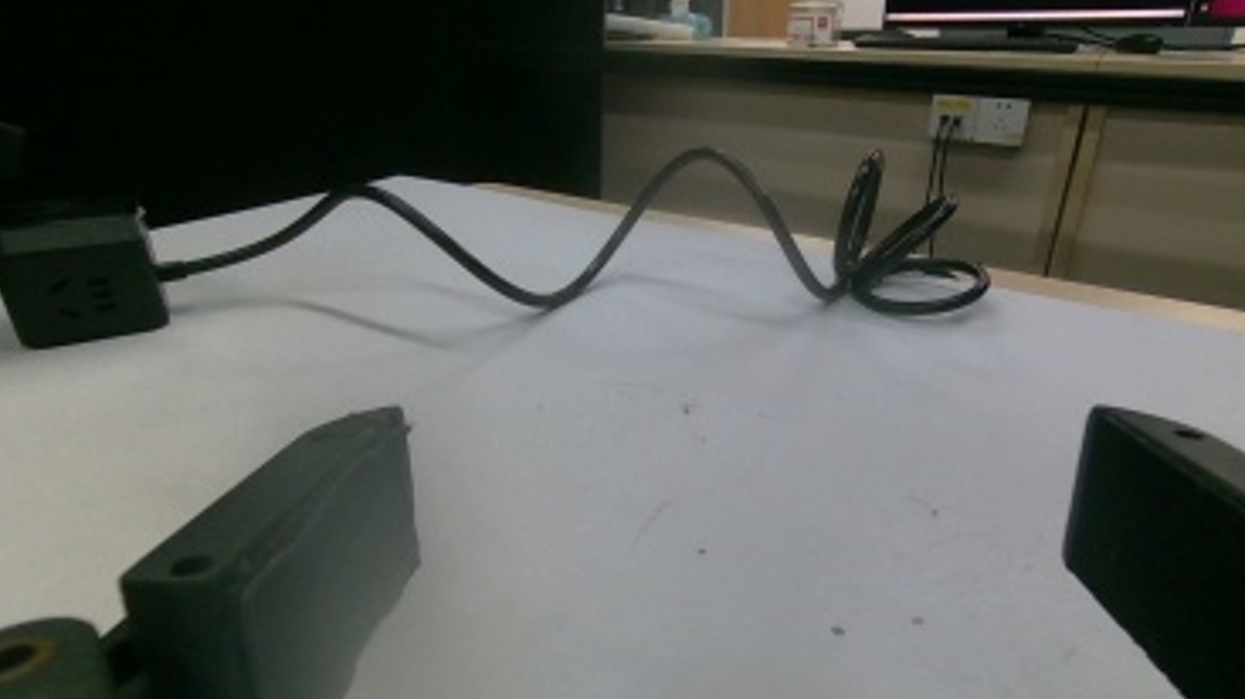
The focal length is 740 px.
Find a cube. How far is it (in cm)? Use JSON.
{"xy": [79, 279], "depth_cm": 33.6}
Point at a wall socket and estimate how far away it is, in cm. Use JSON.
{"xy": [971, 113], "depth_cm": 130.6}
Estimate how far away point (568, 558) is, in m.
0.21
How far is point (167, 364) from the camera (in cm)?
32.9
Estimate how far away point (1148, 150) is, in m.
1.20
